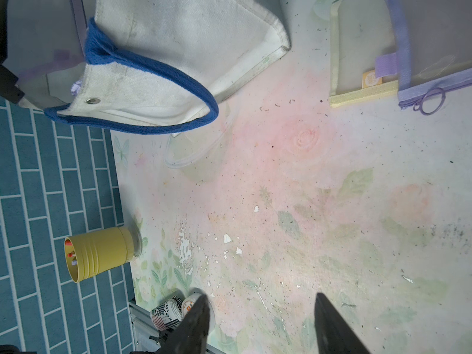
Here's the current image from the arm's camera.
Which way should I jog the tool to line it up with the lilac-zippered pouch at <465, 47>, left or right?
right
Which way should I jog the tool to line it up with the yellow-edged pouch at <355, 62>, left or right?
right
How far does the hand have to reach forward to get level with the lilac-zippered pouch at <465, 47>, in centimetres?
around 17.5 cm
In the approach direction, what's the distance between the fingertips and the yellow-edged pouch at <355, 62>, in centimetres?
around 23.1 cm
How far up or down in the gripper frame must the TCP shift to be aligned with the yellow-edged pouch at <355, 62>, in centimetres?
up by 10.5 cm
